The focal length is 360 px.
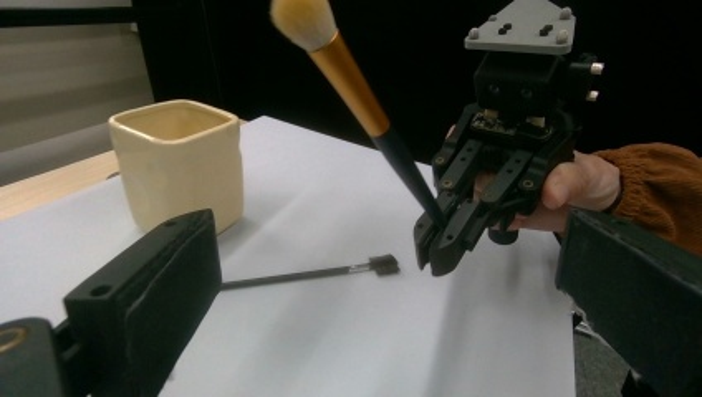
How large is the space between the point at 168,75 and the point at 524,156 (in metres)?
1.272

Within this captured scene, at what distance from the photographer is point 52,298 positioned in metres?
0.265

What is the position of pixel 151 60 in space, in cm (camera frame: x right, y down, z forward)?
(-65.0, -45.2, 116.5)

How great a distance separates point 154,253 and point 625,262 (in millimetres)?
91

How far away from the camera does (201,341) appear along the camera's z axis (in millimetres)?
251

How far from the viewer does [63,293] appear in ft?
0.885

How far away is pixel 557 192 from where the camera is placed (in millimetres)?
200

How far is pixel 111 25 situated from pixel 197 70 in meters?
0.461

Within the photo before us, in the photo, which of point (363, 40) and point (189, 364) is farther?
point (363, 40)

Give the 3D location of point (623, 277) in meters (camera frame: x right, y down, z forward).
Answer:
(0.054, 0.016, 0.070)

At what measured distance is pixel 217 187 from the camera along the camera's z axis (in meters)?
0.315

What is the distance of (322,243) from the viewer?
0.356 meters

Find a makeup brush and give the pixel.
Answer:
(360, 80)

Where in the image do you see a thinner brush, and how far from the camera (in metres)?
(305, 273), 0.315 metres

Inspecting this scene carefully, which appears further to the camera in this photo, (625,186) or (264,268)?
(264,268)

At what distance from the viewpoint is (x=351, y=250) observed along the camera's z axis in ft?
1.161

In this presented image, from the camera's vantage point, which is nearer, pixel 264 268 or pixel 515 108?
pixel 515 108

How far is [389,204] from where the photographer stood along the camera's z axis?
43.5 cm

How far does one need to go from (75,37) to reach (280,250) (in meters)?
1.408
